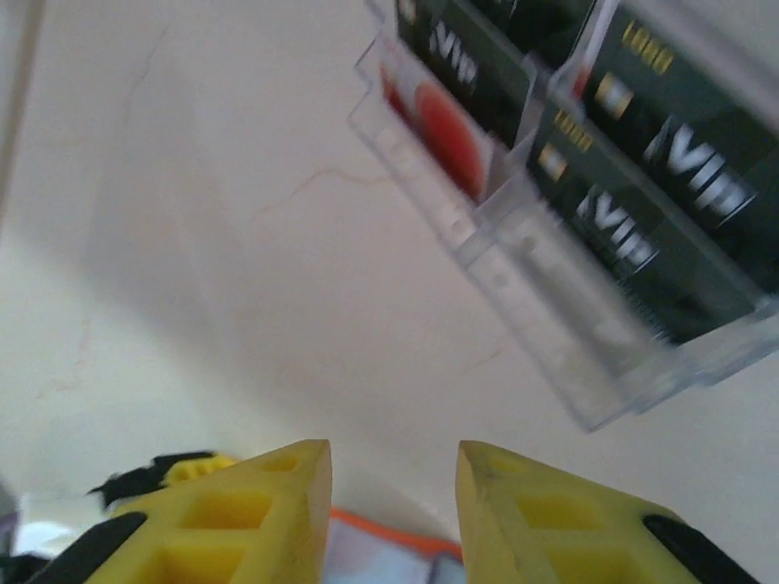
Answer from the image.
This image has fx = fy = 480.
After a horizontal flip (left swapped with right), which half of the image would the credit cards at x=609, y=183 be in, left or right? left
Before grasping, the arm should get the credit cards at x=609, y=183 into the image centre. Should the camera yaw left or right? right
